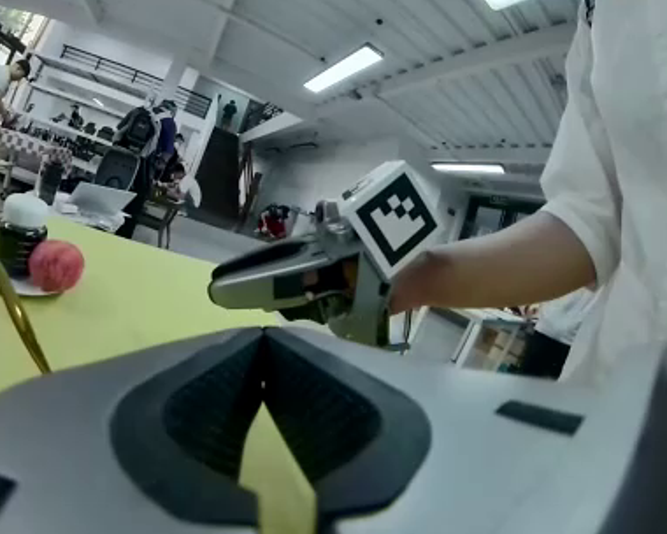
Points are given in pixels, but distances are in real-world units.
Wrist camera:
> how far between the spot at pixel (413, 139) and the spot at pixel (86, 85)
roughly 16.2 feet
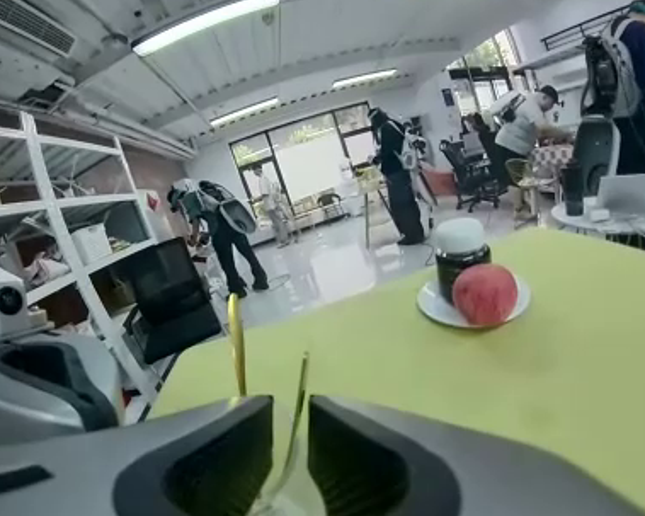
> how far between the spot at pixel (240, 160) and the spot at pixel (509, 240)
roughly 13.6 feet
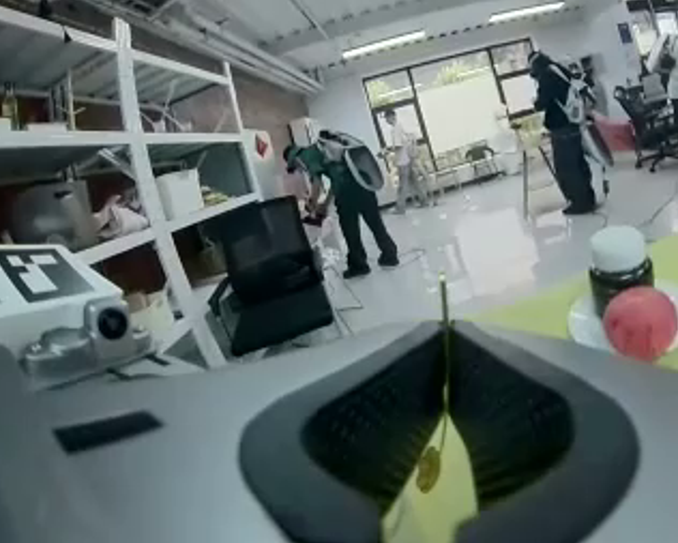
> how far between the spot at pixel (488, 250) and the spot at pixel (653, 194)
roughly 5.1 feet
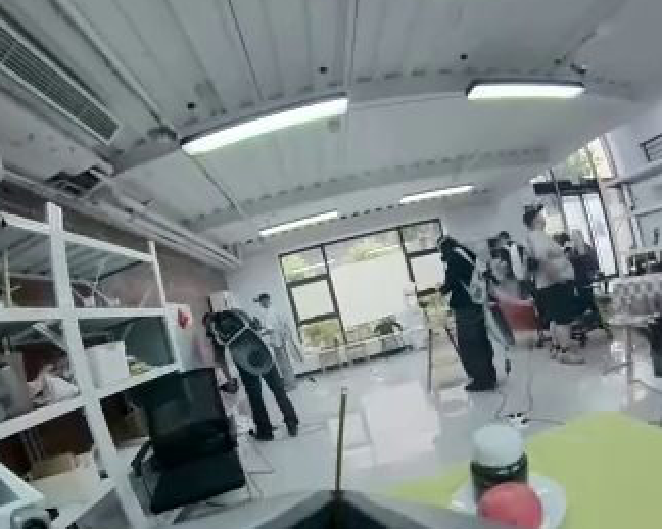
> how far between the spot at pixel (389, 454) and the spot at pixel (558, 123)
roughly 13.3 feet
